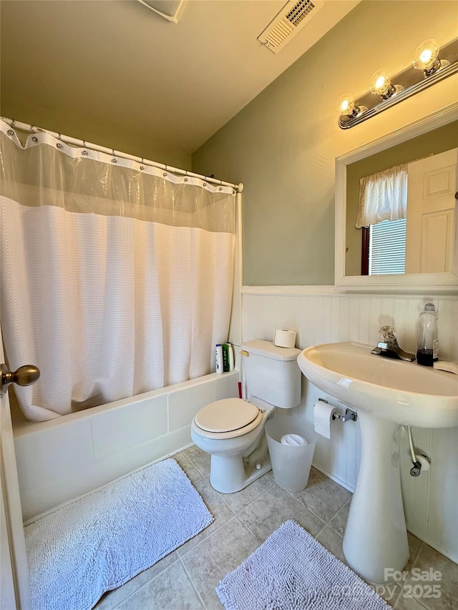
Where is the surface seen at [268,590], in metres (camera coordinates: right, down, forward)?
(0.14, 1.03, 0.86)

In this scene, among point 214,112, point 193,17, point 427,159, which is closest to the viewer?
point 427,159

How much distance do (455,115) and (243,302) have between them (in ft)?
4.46

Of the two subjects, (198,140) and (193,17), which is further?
(198,140)

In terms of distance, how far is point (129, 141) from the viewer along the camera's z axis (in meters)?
1.93

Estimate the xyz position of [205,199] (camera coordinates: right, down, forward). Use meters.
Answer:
(-0.17, -0.76, 1.70)

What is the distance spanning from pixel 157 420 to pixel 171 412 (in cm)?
10

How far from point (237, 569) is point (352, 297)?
124 centimetres

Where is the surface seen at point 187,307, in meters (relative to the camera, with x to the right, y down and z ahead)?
(-0.29, 0.02, 1.67)

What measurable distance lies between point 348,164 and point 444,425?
1102mm

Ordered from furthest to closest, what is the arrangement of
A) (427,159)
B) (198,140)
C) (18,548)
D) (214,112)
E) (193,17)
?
(198,140), (214,112), (193,17), (427,159), (18,548)

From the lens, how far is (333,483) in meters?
1.32

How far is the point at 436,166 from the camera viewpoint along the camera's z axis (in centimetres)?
91

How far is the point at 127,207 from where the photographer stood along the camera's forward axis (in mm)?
1401

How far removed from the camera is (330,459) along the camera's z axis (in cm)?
135

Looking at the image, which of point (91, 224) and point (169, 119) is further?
point (169, 119)

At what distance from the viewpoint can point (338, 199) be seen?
116 centimetres

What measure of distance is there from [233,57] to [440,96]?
3.49 feet

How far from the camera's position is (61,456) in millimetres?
1196

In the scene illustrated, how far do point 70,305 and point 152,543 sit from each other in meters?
1.17

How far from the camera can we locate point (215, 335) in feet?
6.00

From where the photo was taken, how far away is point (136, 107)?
5.45 feet

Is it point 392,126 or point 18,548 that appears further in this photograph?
point 392,126
